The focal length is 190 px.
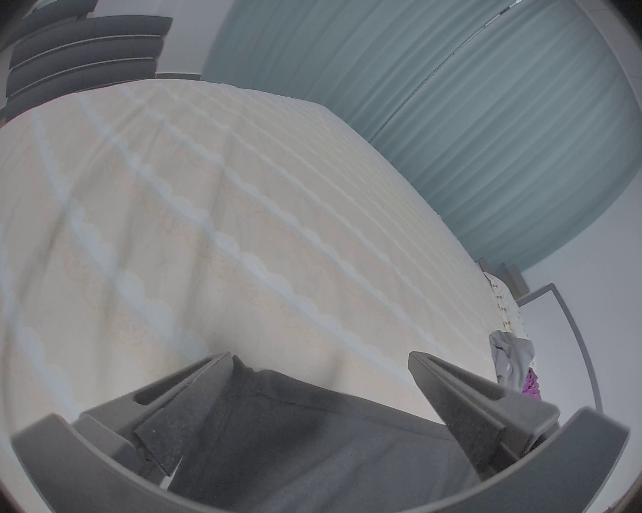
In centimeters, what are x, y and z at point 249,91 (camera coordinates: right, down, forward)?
(-20.2, -47.1, 42.8)

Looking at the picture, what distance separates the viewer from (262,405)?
0.096 metres

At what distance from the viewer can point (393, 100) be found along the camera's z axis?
0.974 meters

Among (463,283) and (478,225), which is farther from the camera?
(478,225)

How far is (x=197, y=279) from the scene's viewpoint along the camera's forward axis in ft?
0.397

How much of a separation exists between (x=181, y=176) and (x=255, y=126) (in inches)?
8.43

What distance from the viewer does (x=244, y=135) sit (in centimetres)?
26.3

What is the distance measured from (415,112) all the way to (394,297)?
4.280 feet

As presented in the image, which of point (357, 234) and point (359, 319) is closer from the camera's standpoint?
point (359, 319)

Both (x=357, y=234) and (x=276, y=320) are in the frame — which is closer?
(x=276, y=320)

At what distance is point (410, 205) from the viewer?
0.635 meters

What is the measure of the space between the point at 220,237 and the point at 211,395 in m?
0.119

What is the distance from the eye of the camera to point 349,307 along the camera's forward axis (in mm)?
193

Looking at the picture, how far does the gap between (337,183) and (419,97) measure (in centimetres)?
117.8

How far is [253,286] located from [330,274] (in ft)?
0.279

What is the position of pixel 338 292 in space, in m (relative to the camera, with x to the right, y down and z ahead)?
(0.018, 0.037, 0.195)

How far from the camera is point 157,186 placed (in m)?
0.136

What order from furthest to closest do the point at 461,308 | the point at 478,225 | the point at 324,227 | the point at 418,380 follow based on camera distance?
the point at 478,225 → the point at 461,308 → the point at 324,227 → the point at 418,380

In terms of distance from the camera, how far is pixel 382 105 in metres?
1.012

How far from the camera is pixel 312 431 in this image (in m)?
0.100

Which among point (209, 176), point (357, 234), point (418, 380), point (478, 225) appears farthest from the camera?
point (478, 225)

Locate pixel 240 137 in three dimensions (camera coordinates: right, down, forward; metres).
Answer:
(-0.121, -0.180, 0.253)

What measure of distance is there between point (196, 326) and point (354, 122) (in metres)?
1.419
